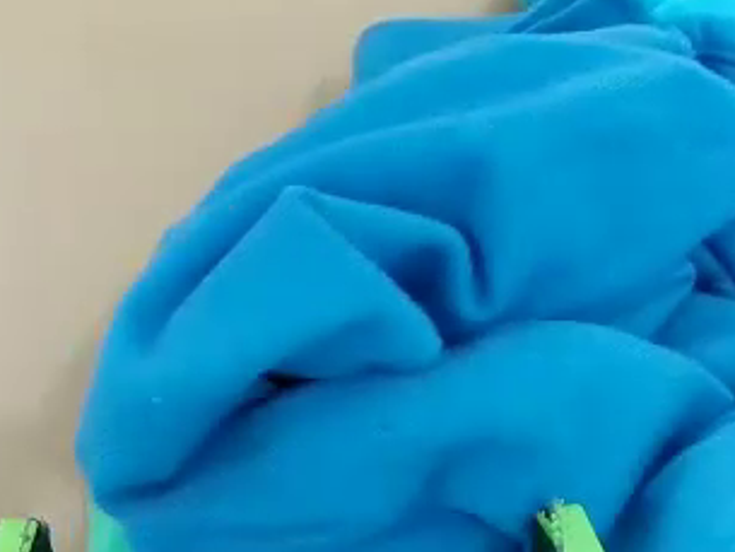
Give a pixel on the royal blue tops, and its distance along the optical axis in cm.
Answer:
[538, 331], 15.6 cm

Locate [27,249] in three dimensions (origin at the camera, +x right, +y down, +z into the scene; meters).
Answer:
(-0.112, -0.009, 0.274)

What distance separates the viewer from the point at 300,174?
15.1 cm

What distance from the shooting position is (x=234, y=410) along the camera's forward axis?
0.486 feet

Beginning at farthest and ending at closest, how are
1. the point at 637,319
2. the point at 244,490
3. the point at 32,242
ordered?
the point at 32,242
the point at 637,319
the point at 244,490

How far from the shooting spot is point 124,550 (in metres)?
0.225

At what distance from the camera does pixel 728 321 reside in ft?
0.569

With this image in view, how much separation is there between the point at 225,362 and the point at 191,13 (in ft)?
0.641

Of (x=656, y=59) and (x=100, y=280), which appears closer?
(x=656, y=59)

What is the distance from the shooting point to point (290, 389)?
15.0 cm

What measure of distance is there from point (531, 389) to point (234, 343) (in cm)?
5.2

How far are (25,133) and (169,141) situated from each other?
50 millimetres

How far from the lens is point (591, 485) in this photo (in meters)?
0.154

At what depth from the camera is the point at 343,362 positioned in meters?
0.146

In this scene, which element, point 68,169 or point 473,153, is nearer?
point 473,153

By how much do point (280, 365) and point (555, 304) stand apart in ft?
0.175

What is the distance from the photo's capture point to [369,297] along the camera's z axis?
0.461 feet

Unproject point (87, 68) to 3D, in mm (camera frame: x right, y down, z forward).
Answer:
(-96, -72, 288)
